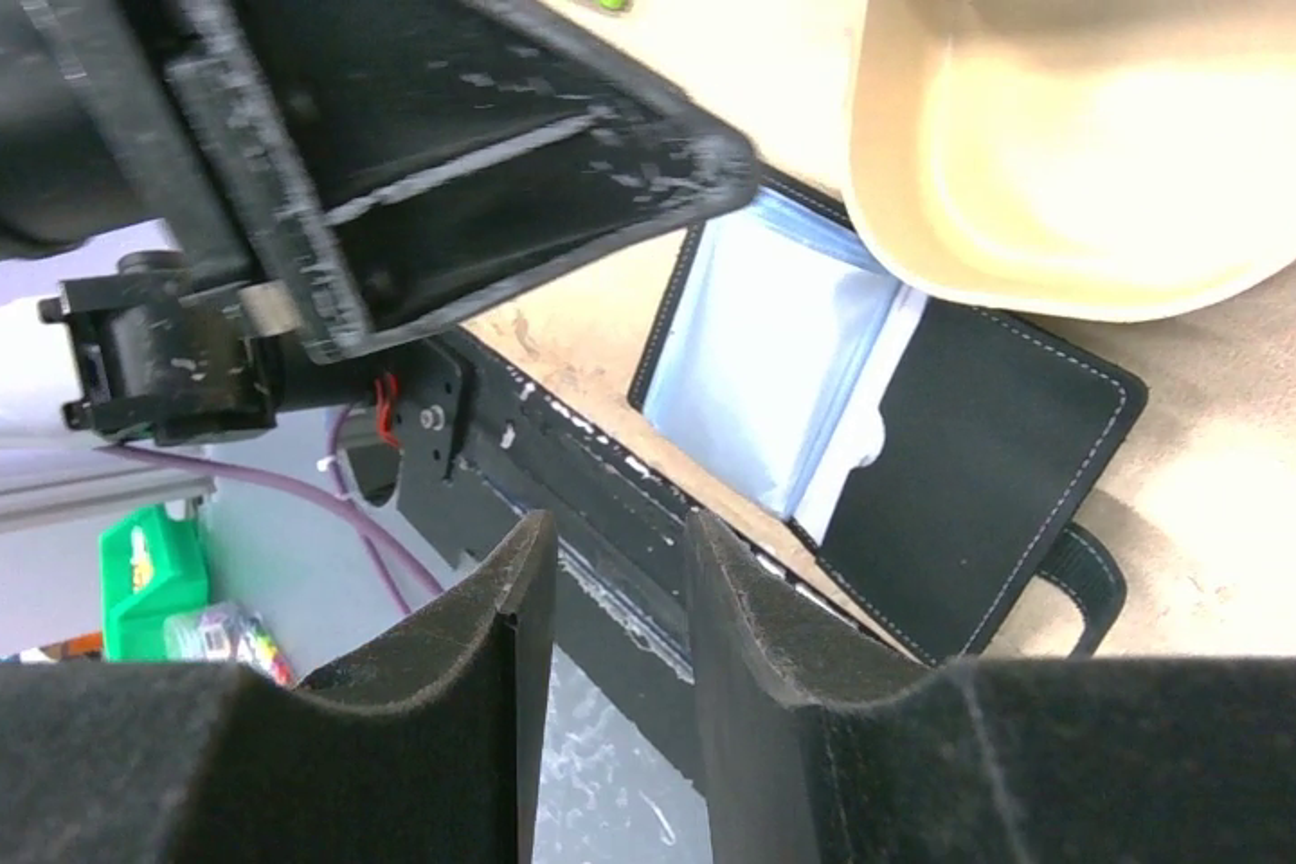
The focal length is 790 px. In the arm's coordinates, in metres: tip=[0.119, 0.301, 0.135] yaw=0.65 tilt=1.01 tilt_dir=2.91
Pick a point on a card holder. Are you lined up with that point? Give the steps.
Card holder: pixel (935, 481)
Going straight down, the gripper lands at: (901, 447)
Gap right in the image ≈ 0.012 m
Gap up in the image ≈ -0.008 m
Image right, in the arm's axes = (cos(yaw), sin(yaw)) = (cos(0.65), sin(0.65)) = (0.796, 0.605)
Image up, in the arm's axes = (-sin(yaw), cos(yaw)) = (-0.605, 0.796)
Move = gap right × image right + gap up × image up = 0.012 × (0.796, 0.605) + (-0.008) × (-0.605, 0.796) = (0.014, 0.001) m
Target = tip + move = (0.119, 0.301) + (0.014, 0.001) = (0.133, 0.302) m
Distance to move = √(0.014² + 0.001²) = 0.014 m
Lined up (within 0.02 m)? 0.014 < 0.02, so yes
